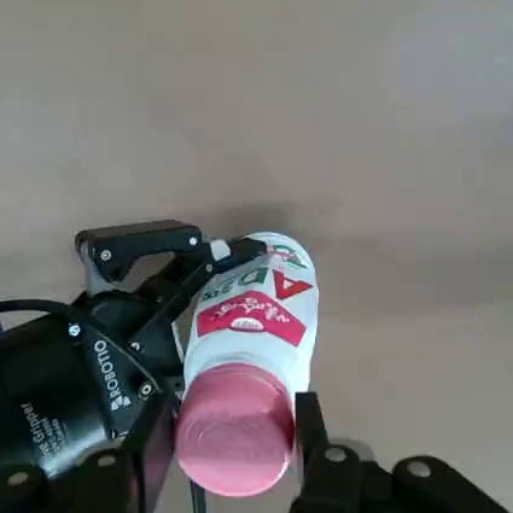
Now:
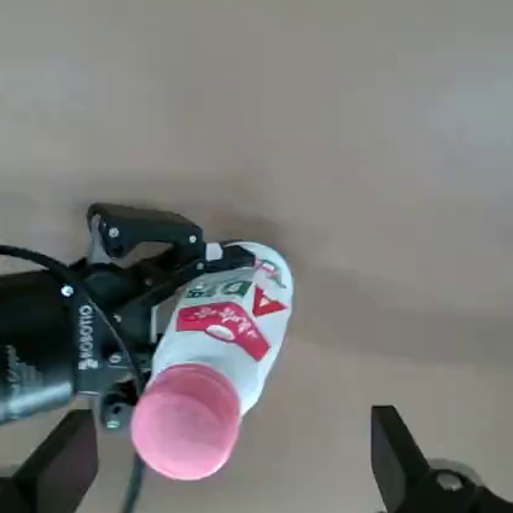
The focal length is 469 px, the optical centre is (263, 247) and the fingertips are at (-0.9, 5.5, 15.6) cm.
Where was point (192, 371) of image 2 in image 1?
[226, 371]
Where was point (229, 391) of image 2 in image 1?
[273, 383]
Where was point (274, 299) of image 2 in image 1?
[297, 280]
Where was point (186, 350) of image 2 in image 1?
[214, 353]
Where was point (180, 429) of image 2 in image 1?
[228, 437]
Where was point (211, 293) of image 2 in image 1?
[228, 289]
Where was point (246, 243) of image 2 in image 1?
[254, 234]
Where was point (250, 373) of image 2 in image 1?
[291, 360]
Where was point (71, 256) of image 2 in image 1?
[72, 296]
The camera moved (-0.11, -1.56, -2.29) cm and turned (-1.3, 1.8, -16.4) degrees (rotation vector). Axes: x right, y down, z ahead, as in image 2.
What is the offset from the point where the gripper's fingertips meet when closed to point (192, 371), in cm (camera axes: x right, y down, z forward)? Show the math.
Match in image 1: (226, 371)
Lens distortion: small
With the camera's turn undone = (226, 371) rotated by (1.3, -1.8, 16.4) degrees = (180, 343)
Disparity in y = 343 - 371 = -28 px
Pixels from centre = 343 - 247 = 96 px
Depth = (focal length * move down - pixels from centre * move ahead) / disparity = (469 * (-1.56) - 96 * (-2.29)) / (-28) = (-731.64 - (-219.84)) / (-28) = -511.8 / (-28) = 18.3 cm
Right of the camera = (x - centre x) * depth / focal length = (192 - 263) * 18.3 / 469 = -2.8 cm
Down from the camera = (y - centre y) * depth / focal length = (371 - 247) * 18.3 / 469 = 4.8 cm
Offset = (right, down, depth) - fingertips = (-2.8, 4.8, 18.3) - (-0.9, 5.5, 15.6) = (-1.9, -0.7, 2.7) cm
Would closing now pinch that exact spot? no
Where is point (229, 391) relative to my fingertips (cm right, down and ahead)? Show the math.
Match in image 1: (273, 383)
Lens distortion: small
With the camera's turn undone = (273, 383) rotated by (1.3, -1.8, 16.4) degrees = (221, 367)
Disparity in y = 367 - 391 = -24 px
Pixels from centre = 367 - 247 = 120 px
Depth = (focal length * move down - pixels from centre * move ahead) / disparity = (469 * (-1.56) - 120 * (-2.29)) / (-24) = (-731.64 - (-274.8)) / (-24) = -456.84 / (-24) = 19.0 cm
Right of the camera = (x - centre x) * depth / focal length = (229 - 263) * 19.0 / 469 = -1.4 cm
Down from the camera = (y - centre y) * depth / focal length = (391 - 247) * 19.0 / 469 = 5.8 cm
Offset = (right, down, depth) - fingertips = (-1.4, 5.8, 19.0) - (-0.9, 5.5, 15.6) = (-0.5, 0.3, 3.4) cm
Would closing now pinch that exact spot? no
